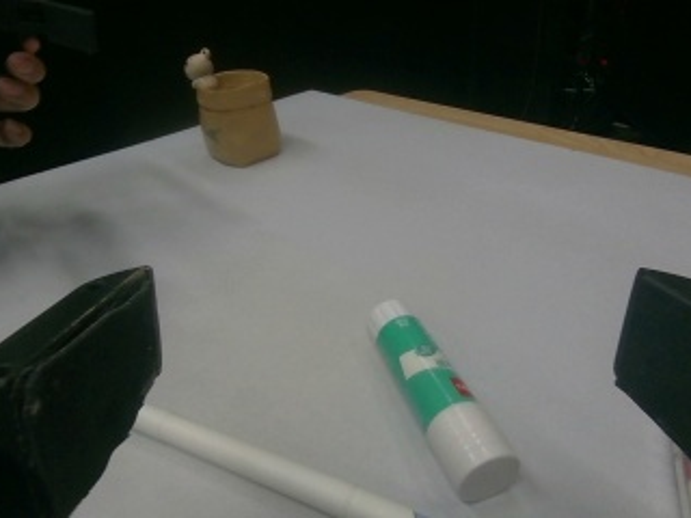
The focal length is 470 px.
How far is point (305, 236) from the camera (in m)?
0.348
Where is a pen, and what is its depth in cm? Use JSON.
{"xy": [327, 493], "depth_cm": 17.1}
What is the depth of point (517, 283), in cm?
27.9
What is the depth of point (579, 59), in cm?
173.1
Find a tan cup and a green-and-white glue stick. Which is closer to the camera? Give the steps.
Tan cup: pixel (238, 121), depth ≈ 44.9 cm
Green-and-white glue stick: pixel (471, 447), depth ≈ 16.6 cm
Compare the depths: 16.6 < 44.9
Closer: green-and-white glue stick
